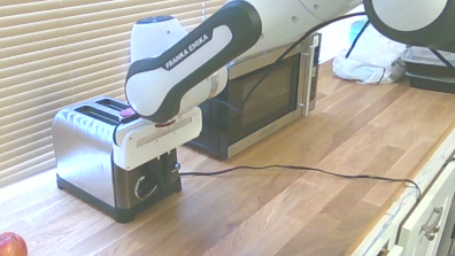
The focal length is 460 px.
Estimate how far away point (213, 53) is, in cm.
59.8
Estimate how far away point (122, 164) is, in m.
0.819
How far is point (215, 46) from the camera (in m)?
0.593
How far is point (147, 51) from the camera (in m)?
0.760
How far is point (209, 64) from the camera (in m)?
0.606
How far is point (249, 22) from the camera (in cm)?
56.3
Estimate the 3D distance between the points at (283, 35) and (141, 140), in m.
0.355
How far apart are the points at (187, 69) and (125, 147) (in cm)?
24.0
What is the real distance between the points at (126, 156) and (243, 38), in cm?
34.2
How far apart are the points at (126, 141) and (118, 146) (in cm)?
1.9
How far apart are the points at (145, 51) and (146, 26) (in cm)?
3.9
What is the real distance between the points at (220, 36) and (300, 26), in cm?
10.0
